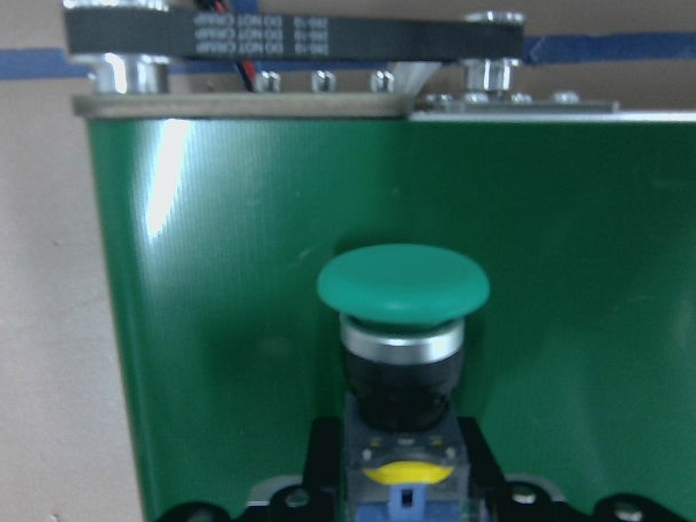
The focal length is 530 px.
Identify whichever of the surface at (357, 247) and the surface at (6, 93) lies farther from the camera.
surface at (6, 93)
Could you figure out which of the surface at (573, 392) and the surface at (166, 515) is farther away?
surface at (573, 392)
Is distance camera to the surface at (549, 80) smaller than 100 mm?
Nope
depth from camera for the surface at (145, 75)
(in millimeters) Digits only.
125
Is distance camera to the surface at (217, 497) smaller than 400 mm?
Yep
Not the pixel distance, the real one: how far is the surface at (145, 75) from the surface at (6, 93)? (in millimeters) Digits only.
97
